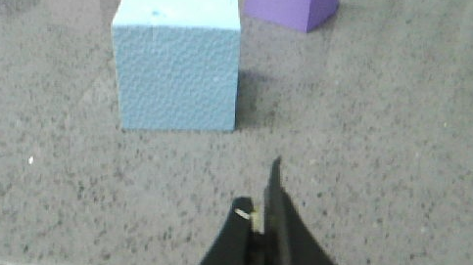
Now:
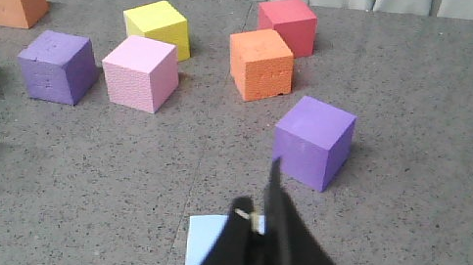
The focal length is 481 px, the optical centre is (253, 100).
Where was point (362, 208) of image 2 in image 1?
[359, 46]
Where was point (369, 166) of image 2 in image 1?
[363, 18]
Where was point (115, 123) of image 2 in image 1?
out of view
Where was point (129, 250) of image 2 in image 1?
[45, 65]
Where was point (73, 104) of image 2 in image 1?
out of view
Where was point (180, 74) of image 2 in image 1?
out of view
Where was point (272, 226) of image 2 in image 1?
on the gripper
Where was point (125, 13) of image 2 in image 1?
out of view
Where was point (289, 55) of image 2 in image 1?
out of view
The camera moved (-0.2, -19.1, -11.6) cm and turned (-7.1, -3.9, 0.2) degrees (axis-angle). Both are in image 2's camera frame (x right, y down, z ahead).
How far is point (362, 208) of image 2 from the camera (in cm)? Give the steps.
In image 1: (359, 46)
Lens distortion: small
Corrected for the turn = (359, 46) rotated by (7.1, 3.9, -0.2) degrees = (396, -18)
Disparity in y = -18 - 208 = -226 px
Pixels from centre = -18 - 100 = -118 px
Depth = (focal length * move down - pixels from centre * move ahead) / disparity = (481 * (-19.1) - (-118) * (-11.6)) / (-226) = (-9187.1 - 1368.8) / (-226) = -10555.9 / (-226) = 46.7 cm
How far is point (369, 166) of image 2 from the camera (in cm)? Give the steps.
In image 1: (363, 18)
Lens distortion: small
Corrected for the turn = (363, 18) rotated by (7.1, 3.9, -0.2) degrees = (402, -48)
Disparity in y = -48 - 166 = -214 px
Pixels from centre = -48 - 100 = -148 px
Depth = (focal length * move down - pixels from centre * move ahead) / disparity = (481 * (-19.1) - (-148) * (-11.6)) / (-214) = (-9187.1 - 1716.8) / (-214) = -10903.9 / (-214) = 51.0 cm
